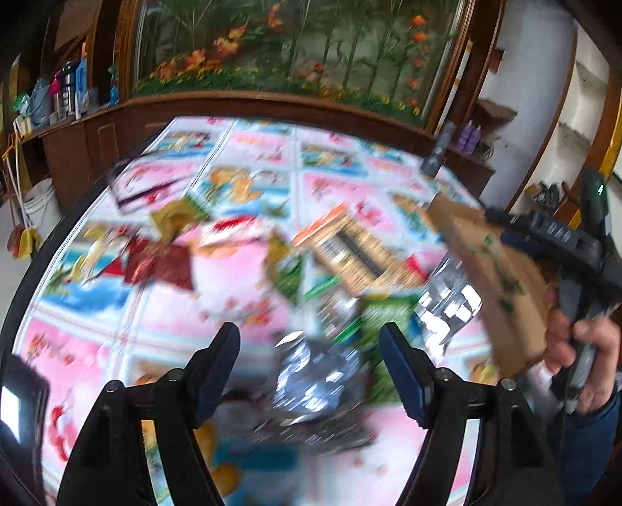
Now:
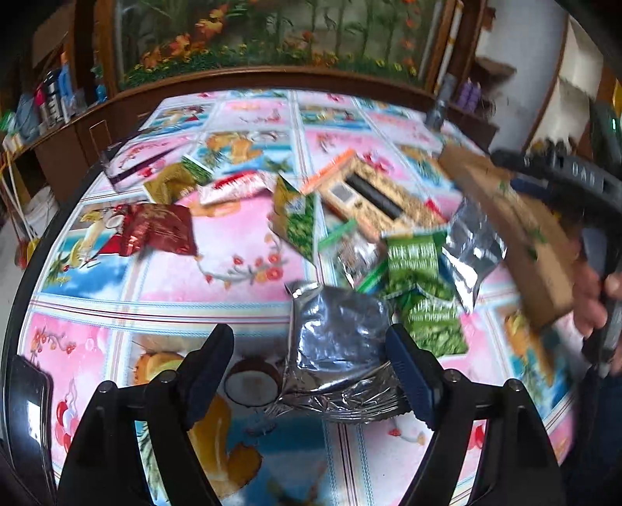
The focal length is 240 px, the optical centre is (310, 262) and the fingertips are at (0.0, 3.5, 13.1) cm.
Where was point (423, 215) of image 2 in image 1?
[403, 274]
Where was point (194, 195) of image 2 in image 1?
[195, 233]
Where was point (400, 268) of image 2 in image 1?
[374, 326]
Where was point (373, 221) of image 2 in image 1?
[356, 278]
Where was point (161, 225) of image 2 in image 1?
[163, 260]
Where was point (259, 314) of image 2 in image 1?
[248, 353]
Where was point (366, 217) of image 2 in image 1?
[349, 274]
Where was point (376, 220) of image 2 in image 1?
[359, 277]
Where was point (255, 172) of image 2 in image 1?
[253, 218]
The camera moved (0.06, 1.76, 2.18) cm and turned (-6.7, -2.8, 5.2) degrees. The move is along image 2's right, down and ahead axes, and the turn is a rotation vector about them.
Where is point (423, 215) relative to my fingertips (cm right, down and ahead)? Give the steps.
In image 1: (403, 274)
Lens distortion: too large to triangulate
Depth by eye ≈ 17.5 cm
Right of the camera ≈ 9.1 cm
Down from the camera ≈ -3.8 cm
Offset = (right, down, depth) − fingertips = (9.1, -3.8, 17.5) − (0.0, 3.5, 13.1) = (9.1, -7.3, 4.4) cm
If I closed now, would that point be between the fingertips? no
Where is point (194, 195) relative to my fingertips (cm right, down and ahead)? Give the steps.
In image 1: (195, 233)
Lens distortion: too large to triangulate
Depth by eye ≈ 20.9 cm
Right of the camera ≈ -11.4 cm
Down from the camera ≈ -6.5 cm
Offset = (right, down, depth) − fingertips = (-11.4, -6.5, 20.9) − (0.0, 3.5, 13.1) = (-11.4, -10.0, 7.8) cm
If I closed now, would that point be between the fingertips? no
